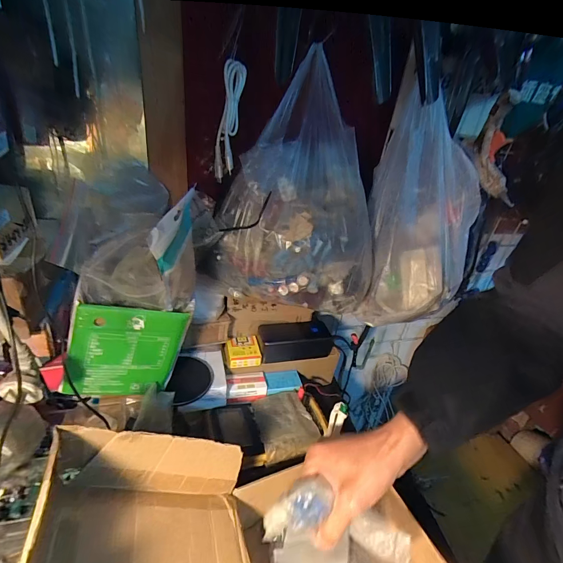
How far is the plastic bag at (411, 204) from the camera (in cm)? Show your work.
Endpoints: (412, 48), (363, 322)
True size ~ 43.2 cm
Size in pixels = sqrt((412 - 363)**2 + (322 - 48)**2) = 278 px
Focal length ~ 330 px
Distance from the camera = focal length * true size / size in pixels = 330 * 43.2 / 278 = 51.3 cm
